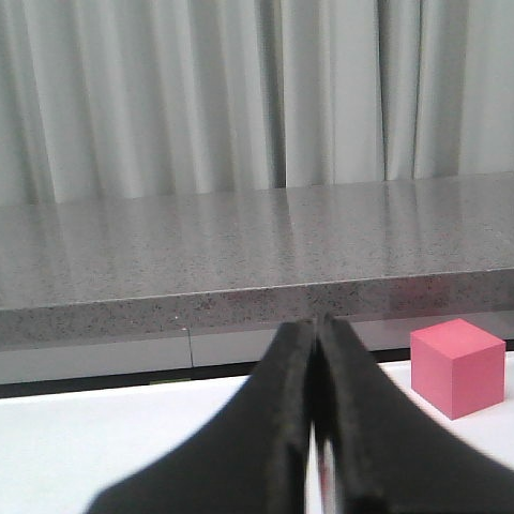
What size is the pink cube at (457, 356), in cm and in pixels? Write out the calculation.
Actual size ≈ 9.0 cm
Opposite edges: (457, 319), (459, 417)
Apparent size = sqrt((459 - 457)^2 + (417 - 319)^2) = 98 px
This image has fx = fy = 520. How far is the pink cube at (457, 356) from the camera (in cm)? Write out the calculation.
Depth = focal length * actual size / apparent size = 520 * 9.0 / 98 = 47.8 cm
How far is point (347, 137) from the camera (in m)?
1.136
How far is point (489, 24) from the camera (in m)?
1.100
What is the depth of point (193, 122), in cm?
110.6
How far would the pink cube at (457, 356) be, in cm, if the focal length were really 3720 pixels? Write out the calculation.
Depth = focal length * actual size / apparent size = 3720 * 9.0 / 98 = 341.6 cm
